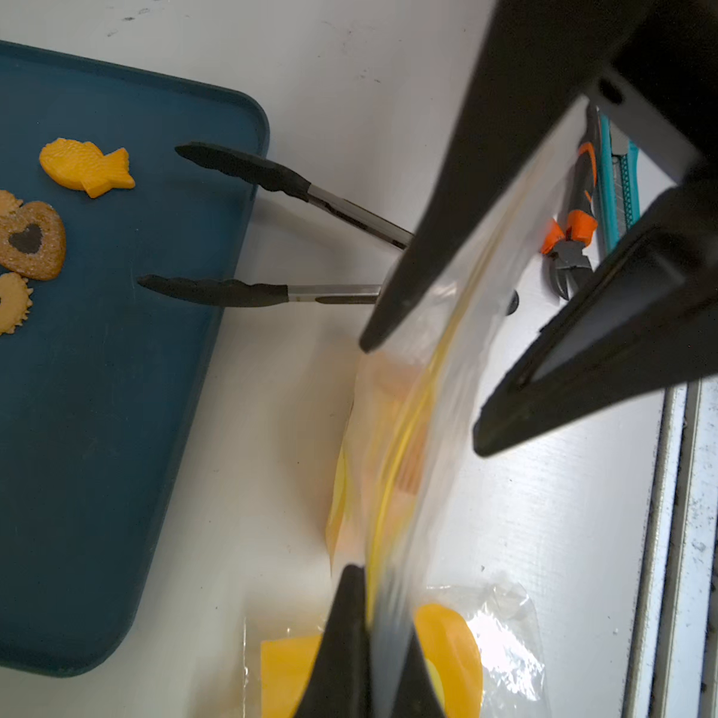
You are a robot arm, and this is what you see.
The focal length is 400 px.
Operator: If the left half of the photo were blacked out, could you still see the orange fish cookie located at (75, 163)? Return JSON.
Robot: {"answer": "no"}
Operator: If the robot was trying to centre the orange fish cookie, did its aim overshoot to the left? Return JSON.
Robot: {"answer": "no"}
